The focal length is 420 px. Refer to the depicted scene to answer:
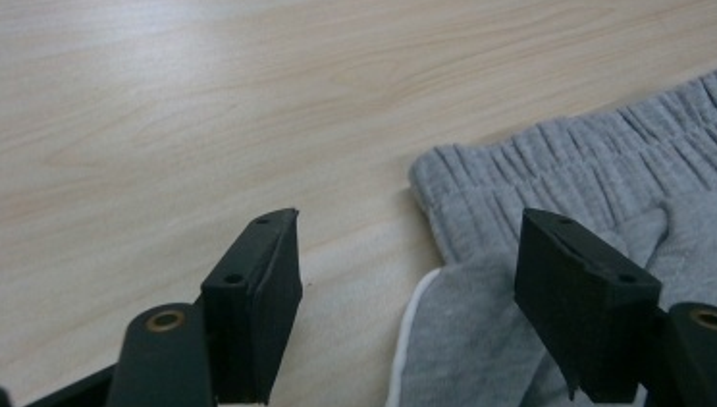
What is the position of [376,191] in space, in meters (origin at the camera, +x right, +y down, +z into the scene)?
(0.007, -0.004, 0.148)

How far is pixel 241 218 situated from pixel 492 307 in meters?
0.082

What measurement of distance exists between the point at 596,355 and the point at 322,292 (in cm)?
8.0

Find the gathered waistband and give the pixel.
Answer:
(583, 159)

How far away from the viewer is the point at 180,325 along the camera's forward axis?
0.212ft

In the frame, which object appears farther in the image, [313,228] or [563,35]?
[563,35]

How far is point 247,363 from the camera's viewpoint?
70mm

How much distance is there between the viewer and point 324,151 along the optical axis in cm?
15.4

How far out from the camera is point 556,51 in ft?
0.643

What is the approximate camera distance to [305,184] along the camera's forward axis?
5.77 inches

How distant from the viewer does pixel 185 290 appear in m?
0.125

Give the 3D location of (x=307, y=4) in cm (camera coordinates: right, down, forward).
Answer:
(-2.3, -9.0, 19.1)

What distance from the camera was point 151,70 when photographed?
163 millimetres

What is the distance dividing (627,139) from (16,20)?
24.7cm

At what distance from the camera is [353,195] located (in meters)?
0.146

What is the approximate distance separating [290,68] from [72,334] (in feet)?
0.385

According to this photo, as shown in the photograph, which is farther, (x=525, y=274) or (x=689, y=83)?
(x=689, y=83)

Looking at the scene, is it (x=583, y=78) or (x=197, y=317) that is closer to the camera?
(x=197, y=317)
